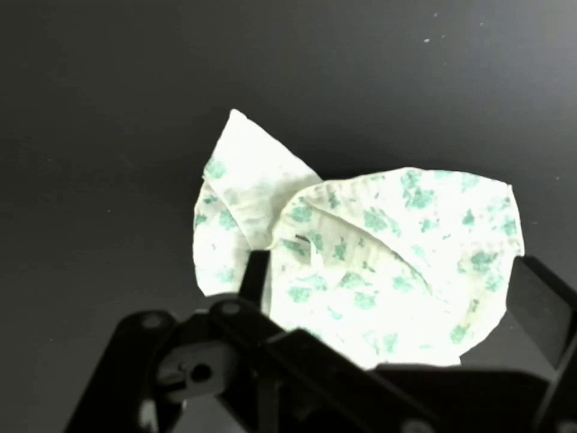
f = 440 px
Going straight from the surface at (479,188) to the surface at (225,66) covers 6.5 inches.
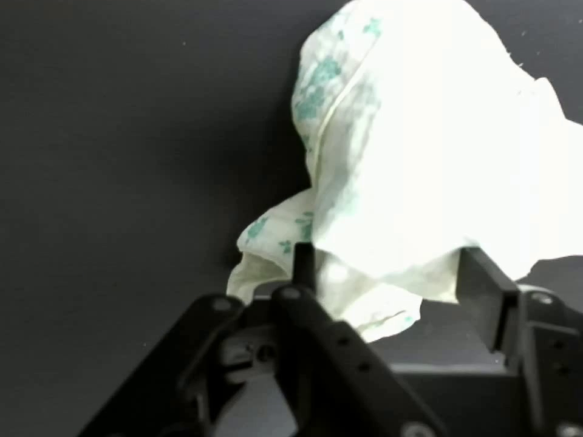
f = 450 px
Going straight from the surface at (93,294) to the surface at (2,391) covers 3.9 inches.
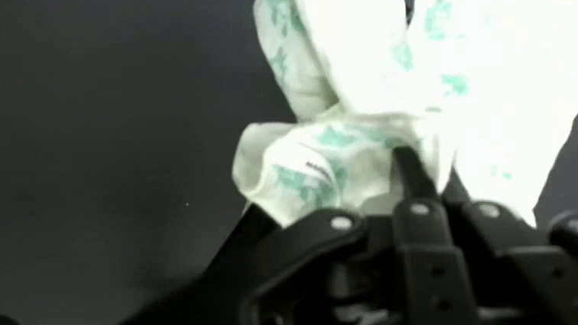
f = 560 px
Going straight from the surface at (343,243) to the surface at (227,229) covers 12.7 inches.
